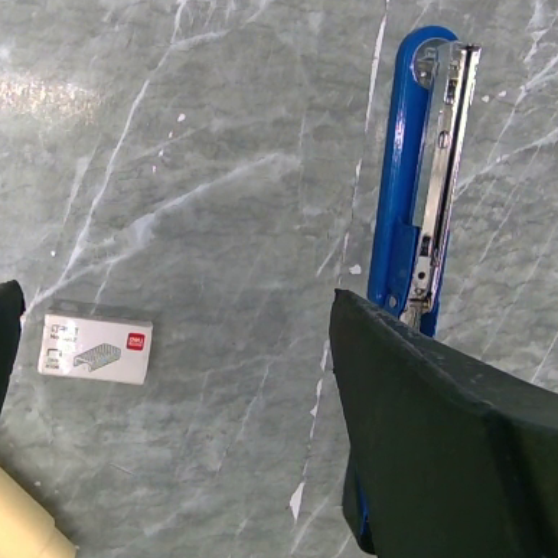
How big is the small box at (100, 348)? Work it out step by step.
Actual size ≈ 5.2 cm
Endpoints: (44, 342), (148, 354)
Size in pixels = √((148 − 44)² + (354 − 342)²) = 105 px
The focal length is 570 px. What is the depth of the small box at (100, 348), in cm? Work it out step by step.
Distance = focal length × actual size ÷ size in pixels = 570 × 5.2 ÷ 105 = 28.2 cm
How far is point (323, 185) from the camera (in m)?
0.307
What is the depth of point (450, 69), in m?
0.280
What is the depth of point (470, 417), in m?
0.073
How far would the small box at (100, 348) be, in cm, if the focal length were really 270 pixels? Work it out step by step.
Distance = focal length × actual size ÷ size in pixels = 270 × 5.2 ÷ 105 = 13.4 cm
